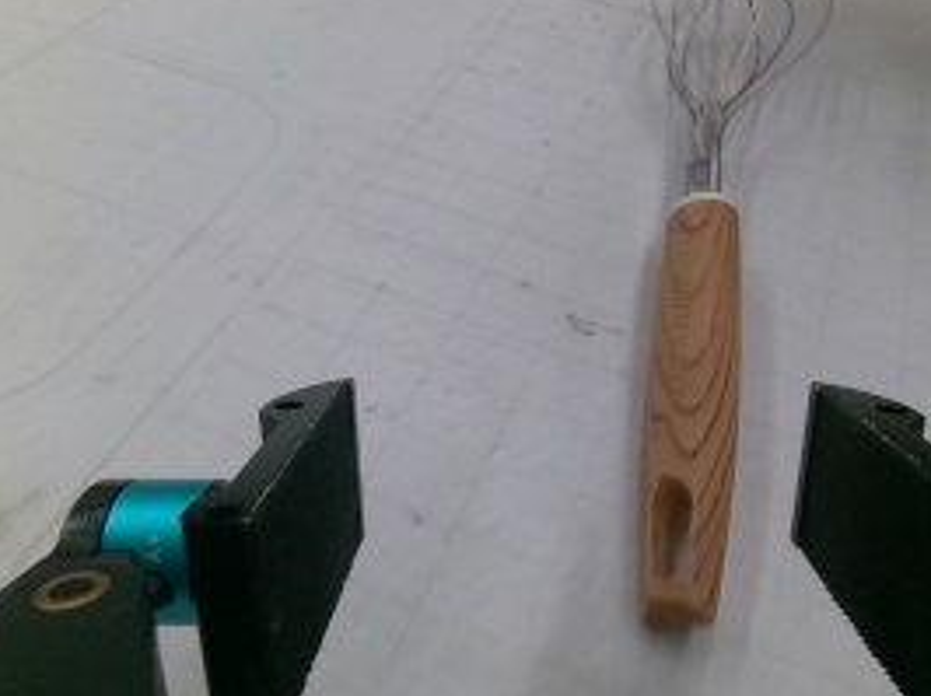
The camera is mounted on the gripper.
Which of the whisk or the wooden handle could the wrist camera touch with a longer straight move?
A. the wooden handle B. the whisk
B.
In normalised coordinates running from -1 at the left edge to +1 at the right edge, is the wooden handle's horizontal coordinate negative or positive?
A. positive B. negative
A.
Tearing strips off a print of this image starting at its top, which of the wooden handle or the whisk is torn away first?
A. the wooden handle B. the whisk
B.
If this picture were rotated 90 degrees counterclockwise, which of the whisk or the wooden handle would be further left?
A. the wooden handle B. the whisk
B.
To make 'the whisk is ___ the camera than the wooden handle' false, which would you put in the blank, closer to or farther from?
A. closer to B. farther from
A.
